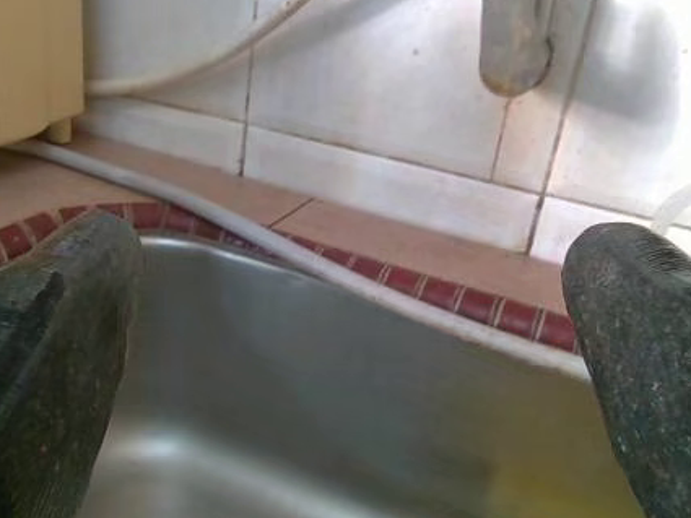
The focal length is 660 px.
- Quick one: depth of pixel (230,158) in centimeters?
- 44.2 cm
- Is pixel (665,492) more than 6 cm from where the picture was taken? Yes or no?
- yes
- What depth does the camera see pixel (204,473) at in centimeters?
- 39.0 cm
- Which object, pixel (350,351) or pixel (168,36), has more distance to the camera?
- pixel (168,36)
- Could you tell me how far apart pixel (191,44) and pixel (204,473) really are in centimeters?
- 27.3 cm
